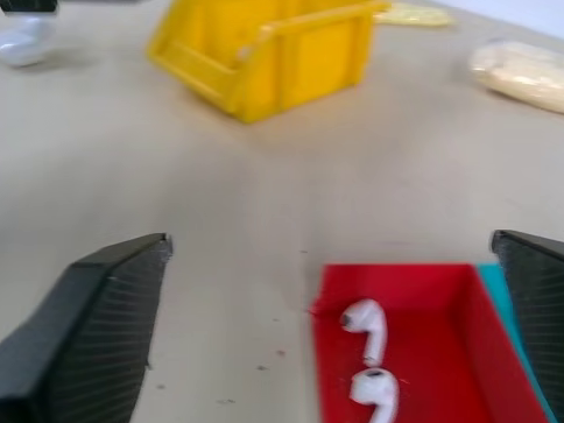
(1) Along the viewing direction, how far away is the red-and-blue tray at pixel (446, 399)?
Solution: 202 millimetres
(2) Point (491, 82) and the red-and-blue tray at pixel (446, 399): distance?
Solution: 354 millimetres
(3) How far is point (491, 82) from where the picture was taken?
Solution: 447 millimetres
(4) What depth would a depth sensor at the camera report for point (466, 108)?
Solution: 427 millimetres
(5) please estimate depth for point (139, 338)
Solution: 83 millimetres
